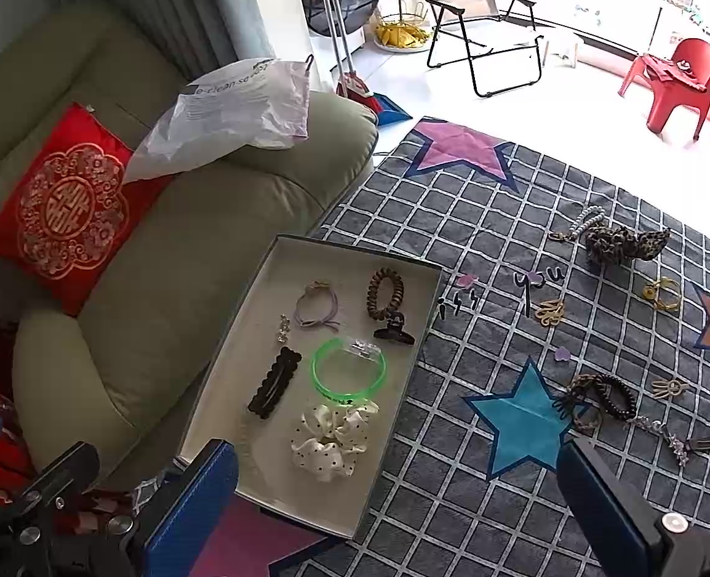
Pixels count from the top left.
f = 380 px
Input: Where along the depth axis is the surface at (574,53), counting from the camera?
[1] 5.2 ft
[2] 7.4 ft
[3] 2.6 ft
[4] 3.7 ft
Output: [1] 5.2 ft
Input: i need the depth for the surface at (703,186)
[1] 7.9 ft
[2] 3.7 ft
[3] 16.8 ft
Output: [2] 3.7 ft
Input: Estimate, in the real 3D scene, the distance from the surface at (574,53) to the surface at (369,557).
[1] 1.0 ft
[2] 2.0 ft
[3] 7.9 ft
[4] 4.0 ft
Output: [3] 7.9 ft
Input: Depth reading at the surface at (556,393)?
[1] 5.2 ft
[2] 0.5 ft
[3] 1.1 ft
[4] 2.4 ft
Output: [3] 1.1 ft
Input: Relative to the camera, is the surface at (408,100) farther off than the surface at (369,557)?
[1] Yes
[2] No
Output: [1] Yes
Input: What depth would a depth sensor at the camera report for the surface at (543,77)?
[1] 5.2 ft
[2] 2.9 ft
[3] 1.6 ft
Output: [1] 5.2 ft
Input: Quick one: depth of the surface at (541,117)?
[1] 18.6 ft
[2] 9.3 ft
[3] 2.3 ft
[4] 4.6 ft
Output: [4] 4.6 ft
